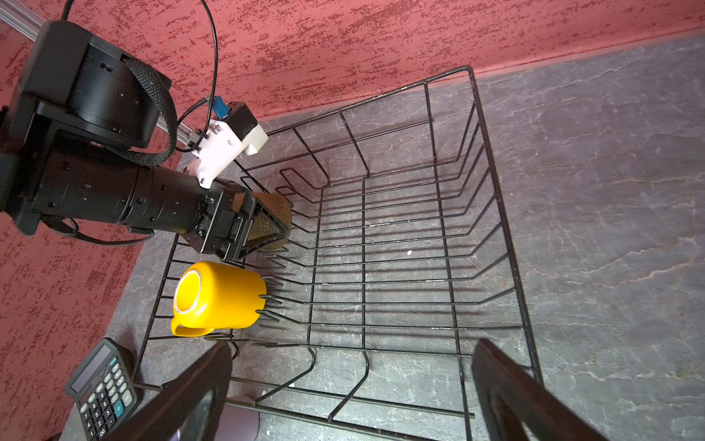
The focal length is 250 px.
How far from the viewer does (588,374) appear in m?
0.241

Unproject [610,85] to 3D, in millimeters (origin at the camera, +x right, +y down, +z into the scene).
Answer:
(346, -160, 324)

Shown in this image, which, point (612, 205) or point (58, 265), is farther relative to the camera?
point (58, 265)

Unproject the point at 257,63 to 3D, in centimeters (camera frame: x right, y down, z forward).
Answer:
(-18.0, -28.2, 48.9)

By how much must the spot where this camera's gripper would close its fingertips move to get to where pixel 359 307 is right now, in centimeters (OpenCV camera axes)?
(1.5, 7.1, 25.7)

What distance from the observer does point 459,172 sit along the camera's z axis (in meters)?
0.365

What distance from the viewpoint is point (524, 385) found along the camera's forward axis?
0.070 metres

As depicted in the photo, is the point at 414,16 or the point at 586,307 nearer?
the point at 586,307

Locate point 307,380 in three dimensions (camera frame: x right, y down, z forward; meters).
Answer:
(-0.057, 0.215, 0.345)

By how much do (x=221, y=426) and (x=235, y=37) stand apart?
558 mm

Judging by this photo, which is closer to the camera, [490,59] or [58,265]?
[490,59]

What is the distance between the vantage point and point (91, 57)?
16.4 cm

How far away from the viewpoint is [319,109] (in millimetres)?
538

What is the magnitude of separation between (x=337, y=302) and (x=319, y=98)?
0.408 m

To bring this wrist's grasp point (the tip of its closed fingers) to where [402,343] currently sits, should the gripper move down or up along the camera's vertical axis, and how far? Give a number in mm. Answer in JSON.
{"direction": "down", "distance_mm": 100}

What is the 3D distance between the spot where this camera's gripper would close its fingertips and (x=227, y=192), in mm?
210

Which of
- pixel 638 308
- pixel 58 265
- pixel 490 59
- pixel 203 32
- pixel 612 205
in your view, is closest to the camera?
pixel 638 308

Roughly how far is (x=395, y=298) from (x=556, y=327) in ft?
0.571

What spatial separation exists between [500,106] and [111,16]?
27.50 inches

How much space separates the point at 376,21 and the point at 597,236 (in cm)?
39.7

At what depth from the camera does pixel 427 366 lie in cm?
29.5

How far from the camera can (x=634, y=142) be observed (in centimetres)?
29.2

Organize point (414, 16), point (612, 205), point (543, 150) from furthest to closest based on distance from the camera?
point (414, 16) > point (543, 150) > point (612, 205)

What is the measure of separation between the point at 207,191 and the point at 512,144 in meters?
0.397

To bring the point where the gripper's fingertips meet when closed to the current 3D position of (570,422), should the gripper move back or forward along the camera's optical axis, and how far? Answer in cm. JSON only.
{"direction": "back", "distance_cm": 3.6}

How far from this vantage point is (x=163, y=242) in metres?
0.586

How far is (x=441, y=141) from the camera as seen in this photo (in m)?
0.394
